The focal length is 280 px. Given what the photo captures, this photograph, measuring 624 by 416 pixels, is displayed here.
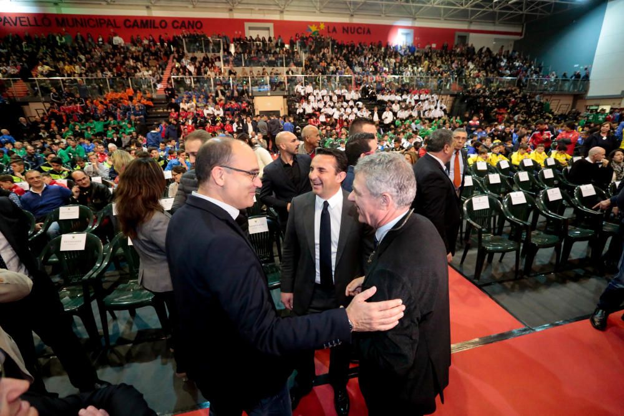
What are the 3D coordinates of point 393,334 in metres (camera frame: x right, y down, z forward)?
(0.32, 0.50, 1.11)

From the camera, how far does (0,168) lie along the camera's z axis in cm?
698

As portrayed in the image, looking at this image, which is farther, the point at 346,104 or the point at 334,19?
the point at 334,19

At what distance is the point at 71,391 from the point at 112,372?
0.30m

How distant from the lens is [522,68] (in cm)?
2122

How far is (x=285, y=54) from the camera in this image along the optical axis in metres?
18.5

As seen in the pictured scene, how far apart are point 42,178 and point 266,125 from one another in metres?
9.16

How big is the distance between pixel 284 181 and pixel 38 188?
382cm

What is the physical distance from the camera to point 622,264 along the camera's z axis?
2539 millimetres

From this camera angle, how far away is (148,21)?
58.3 ft

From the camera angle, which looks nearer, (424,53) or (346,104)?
(346,104)

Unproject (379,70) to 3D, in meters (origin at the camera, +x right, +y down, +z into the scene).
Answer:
(4.61, -9.44, 19.31)

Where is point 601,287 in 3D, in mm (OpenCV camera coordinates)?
(3561, 974, 3451)

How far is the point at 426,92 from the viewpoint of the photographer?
53.7 feet

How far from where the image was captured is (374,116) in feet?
50.5

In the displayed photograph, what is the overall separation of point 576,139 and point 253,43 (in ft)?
58.8

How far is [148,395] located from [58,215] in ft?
9.87

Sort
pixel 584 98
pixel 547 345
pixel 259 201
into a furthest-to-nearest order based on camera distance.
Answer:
pixel 584 98 > pixel 259 201 > pixel 547 345

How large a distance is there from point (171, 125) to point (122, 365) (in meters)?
11.0

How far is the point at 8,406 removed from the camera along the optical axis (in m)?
0.66

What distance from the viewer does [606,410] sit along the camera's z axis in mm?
2045

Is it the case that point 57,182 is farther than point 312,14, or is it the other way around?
point 312,14

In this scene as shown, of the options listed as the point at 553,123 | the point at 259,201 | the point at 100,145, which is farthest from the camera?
the point at 553,123
